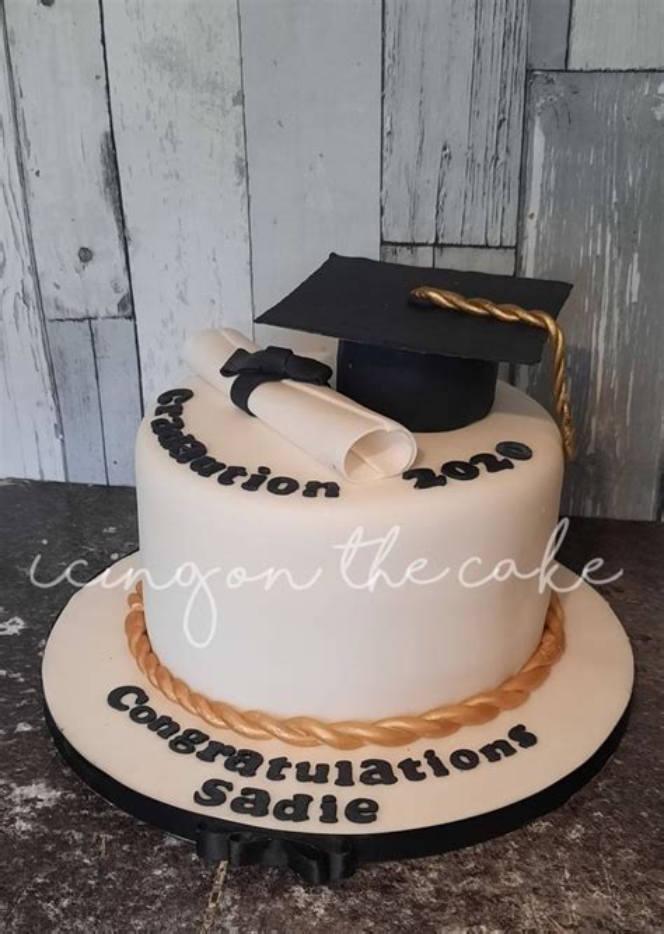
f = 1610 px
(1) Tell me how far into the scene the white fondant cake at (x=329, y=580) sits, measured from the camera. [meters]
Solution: About 0.762 meters from the camera.
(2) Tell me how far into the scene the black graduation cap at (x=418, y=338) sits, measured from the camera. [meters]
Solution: About 0.789 meters from the camera.
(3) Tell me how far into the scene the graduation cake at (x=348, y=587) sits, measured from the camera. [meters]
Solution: About 0.763 meters from the camera.
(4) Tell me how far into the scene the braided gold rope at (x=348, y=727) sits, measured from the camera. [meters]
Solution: About 0.783 meters from the camera.
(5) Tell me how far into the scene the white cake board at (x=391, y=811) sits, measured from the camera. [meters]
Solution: About 0.752 meters from the camera.
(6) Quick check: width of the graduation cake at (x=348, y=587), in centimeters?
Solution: Close to 31.0 centimeters.
